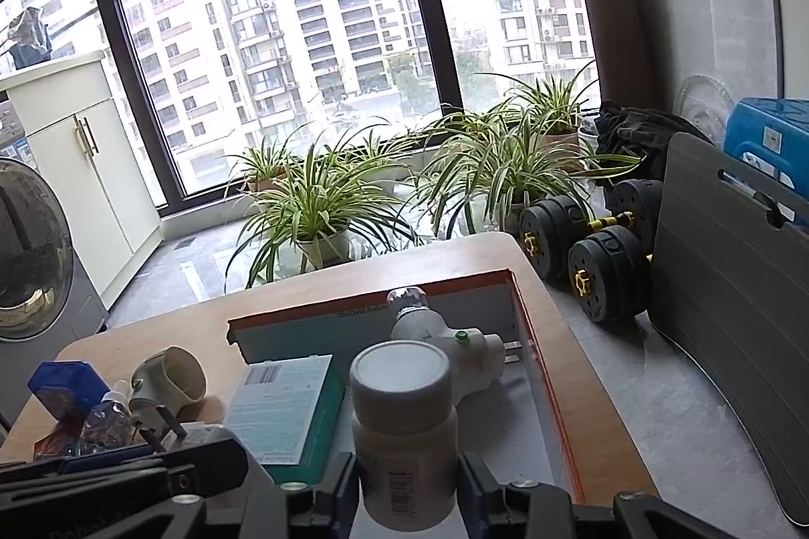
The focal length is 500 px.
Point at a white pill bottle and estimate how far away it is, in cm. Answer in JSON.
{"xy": [399, 382], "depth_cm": 11.9}
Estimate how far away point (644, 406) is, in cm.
75.1
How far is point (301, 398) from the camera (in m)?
0.31
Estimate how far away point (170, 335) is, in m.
0.49
